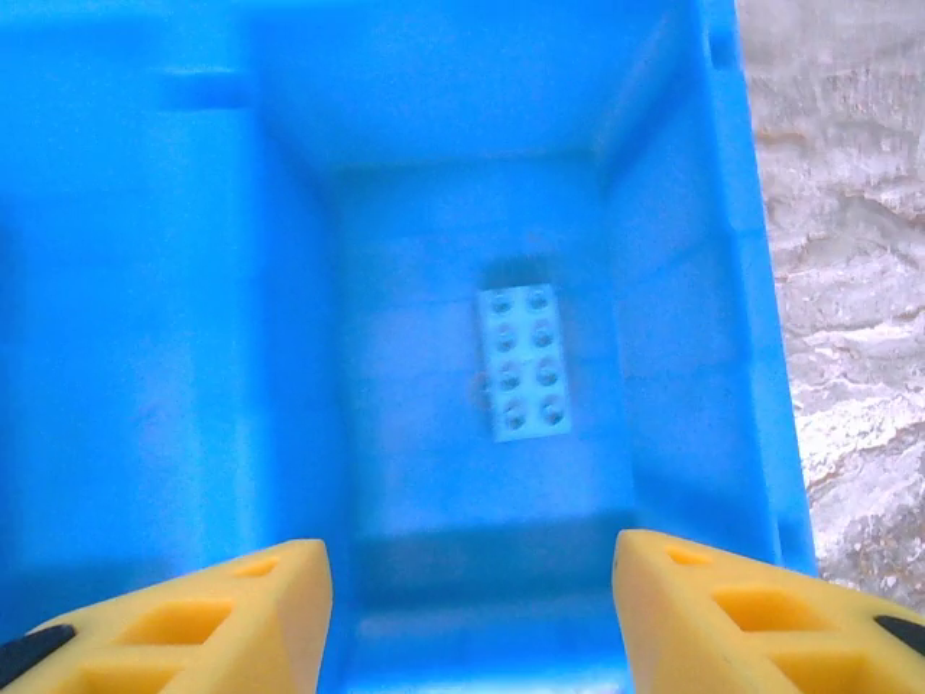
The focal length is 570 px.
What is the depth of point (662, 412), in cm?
22.0
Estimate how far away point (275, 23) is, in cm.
16.1
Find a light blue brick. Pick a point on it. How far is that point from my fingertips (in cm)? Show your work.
Where the fingertips would meet: pixel (470, 561), depth ≈ 9.3 cm
Light blue brick: pixel (523, 362), depth ≈ 23.9 cm
Forward = object depth - fingertip depth = 23.9 - 9.3 = 14.6 cm
Right of the fingertips ≈ 2.4 cm
Down from the fingertips ≈ -2.9 cm
Total distance = √(forward² + right² + down²) = √(14.6² + 2.4² + (-2.9)²) = 15.1 cm
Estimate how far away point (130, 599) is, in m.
0.071
